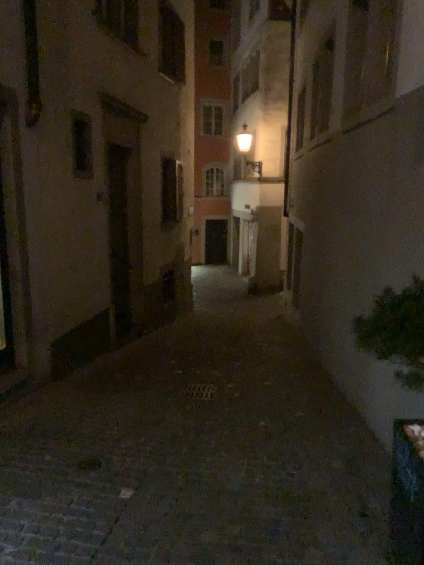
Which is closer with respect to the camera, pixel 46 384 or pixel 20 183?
pixel 20 183

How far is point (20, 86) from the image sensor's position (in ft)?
14.1

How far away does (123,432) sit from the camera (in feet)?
13.0

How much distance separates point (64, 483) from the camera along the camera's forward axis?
311 centimetres

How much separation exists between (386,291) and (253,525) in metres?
1.62

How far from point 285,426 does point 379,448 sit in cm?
85

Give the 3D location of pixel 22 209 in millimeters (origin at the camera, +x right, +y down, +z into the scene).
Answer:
(-1852, -653, 4555)

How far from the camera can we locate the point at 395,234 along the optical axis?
370 centimetres

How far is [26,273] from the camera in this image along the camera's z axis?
469 cm

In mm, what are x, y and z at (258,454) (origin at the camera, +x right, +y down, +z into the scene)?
(371, 1402, 3654)

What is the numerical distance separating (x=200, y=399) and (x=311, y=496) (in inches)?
78.1

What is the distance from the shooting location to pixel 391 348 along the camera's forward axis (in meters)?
1.91

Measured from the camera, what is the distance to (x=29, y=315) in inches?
189

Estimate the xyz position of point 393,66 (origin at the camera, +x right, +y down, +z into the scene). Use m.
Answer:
(1.42, -1.64, 3.62)

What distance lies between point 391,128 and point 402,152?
265 millimetres

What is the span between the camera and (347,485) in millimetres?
3188

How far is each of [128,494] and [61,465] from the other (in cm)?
61

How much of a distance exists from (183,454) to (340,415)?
1.75 m

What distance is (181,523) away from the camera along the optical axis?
2732 mm
